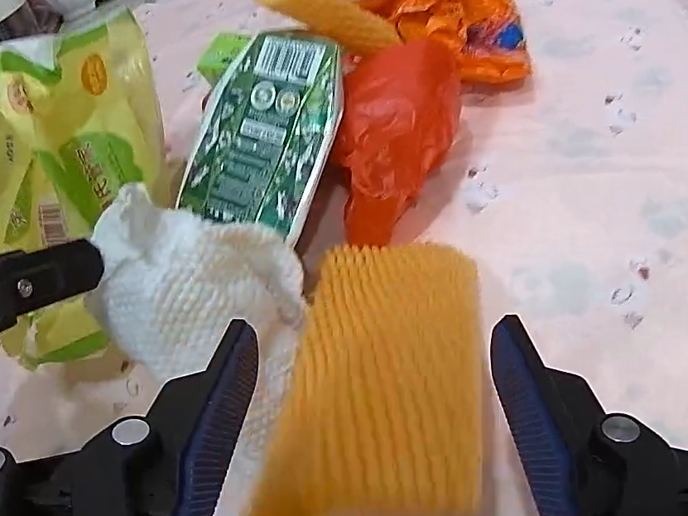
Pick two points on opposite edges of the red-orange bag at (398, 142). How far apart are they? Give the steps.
Real size ≈ 5.1 cm
Edges: (340, 133), (448, 150)
Size in pixels = sqrt((448 - 340)^2 + (150 - 133)^2) = 109 px
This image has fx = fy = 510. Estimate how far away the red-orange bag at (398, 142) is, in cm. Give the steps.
Distance = focal length * real size / size in pixels = 510 * 5.1 / 109 = 23.9 cm
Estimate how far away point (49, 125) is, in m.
0.180
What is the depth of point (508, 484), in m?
0.155
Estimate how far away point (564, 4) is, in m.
0.373
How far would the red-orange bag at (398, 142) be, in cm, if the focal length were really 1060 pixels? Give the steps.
Distance = focal length * real size / size in pixels = 1060 * 5.1 / 109 = 49.6 cm
